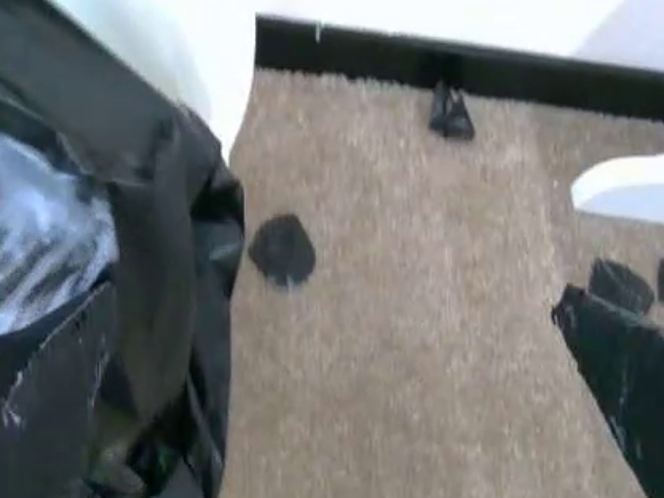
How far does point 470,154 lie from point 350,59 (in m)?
0.155

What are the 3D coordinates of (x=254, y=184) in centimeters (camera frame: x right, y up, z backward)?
(-8.2, 5.0, -54.2)

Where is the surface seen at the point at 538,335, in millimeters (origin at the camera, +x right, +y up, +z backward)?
(199, -64, -526)

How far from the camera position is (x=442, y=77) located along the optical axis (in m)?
0.616

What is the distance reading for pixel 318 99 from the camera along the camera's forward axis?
23.62 inches

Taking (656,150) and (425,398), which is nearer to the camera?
(425,398)

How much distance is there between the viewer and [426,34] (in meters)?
0.592

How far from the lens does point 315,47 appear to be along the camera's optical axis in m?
0.595

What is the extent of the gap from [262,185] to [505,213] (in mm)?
258

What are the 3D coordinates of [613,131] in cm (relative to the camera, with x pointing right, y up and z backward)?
(32.0, 10.0, -63.6)

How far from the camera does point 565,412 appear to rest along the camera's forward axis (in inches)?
19.66

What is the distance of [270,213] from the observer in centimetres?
53.1

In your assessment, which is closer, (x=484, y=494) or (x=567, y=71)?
(x=484, y=494)

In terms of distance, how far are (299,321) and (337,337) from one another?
0.124 feet

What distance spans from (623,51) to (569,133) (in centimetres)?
7.9

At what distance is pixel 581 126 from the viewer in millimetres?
632

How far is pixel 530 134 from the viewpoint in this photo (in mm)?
620

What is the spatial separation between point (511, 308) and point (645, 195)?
0.177 m

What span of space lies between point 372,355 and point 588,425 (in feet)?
0.672

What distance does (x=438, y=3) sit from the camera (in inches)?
22.26
